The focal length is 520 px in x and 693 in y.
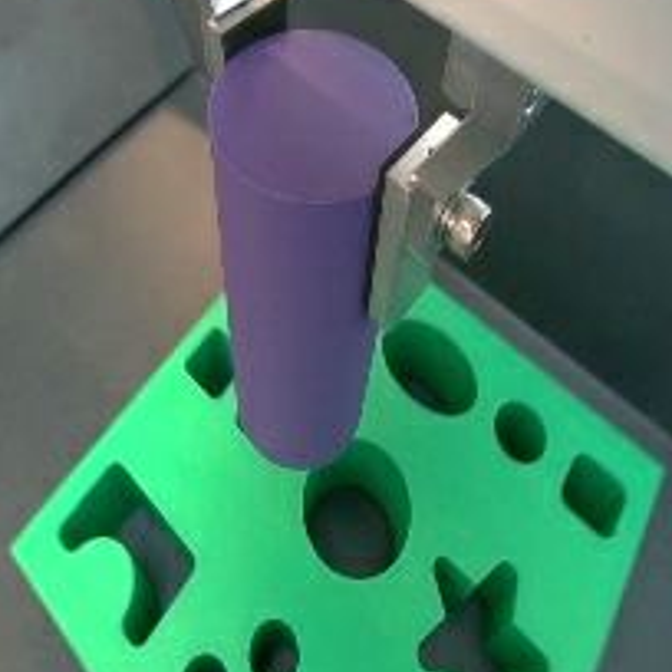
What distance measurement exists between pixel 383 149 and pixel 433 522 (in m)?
0.173

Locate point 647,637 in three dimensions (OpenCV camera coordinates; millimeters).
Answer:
(163, 119, 285)

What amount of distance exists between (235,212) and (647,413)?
12.33 inches

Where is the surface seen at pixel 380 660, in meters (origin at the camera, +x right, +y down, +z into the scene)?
(0.019, 0.105, 0.226)

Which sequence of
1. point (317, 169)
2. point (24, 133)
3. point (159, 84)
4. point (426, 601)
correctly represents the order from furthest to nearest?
point (159, 84), point (24, 133), point (426, 601), point (317, 169)

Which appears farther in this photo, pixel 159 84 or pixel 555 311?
pixel 159 84

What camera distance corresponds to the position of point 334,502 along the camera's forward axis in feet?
0.996

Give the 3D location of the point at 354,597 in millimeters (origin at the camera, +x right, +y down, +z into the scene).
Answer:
(8, 89, 236)

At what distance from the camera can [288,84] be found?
124 mm

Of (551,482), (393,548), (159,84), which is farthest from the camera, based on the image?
(159,84)

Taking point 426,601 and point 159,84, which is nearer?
point 426,601

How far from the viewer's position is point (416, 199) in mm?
106

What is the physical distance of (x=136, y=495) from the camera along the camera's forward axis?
28.2cm

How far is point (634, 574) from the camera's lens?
0.976 ft

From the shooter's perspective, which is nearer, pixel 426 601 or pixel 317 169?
pixel 317 169

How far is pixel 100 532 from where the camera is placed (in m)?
0.271

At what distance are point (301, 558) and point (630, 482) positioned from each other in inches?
6.54

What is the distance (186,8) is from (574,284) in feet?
1.173

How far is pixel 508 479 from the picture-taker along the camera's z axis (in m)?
0.264

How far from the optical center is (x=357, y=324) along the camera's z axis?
0.143 metres

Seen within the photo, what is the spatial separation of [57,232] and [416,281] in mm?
341

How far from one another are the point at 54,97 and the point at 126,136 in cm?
5.9

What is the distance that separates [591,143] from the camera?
11.65 inches
